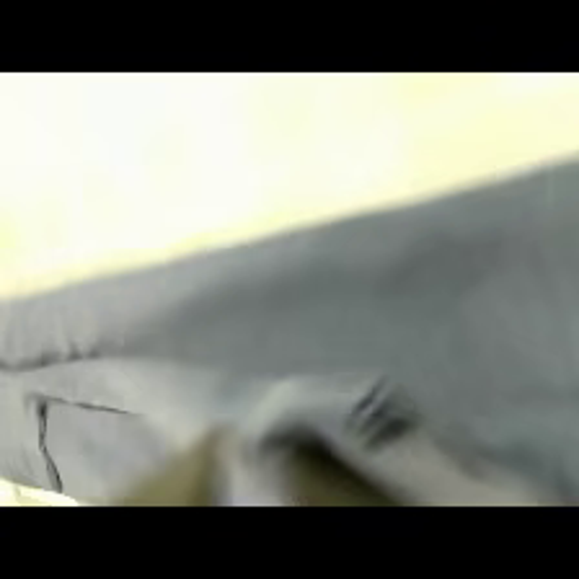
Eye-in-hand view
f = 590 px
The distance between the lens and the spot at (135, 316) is 37.5 centimetres.
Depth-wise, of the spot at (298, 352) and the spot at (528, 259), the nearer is the spot at (528, 259).
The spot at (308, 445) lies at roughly 17.0 centimetres from the camera.
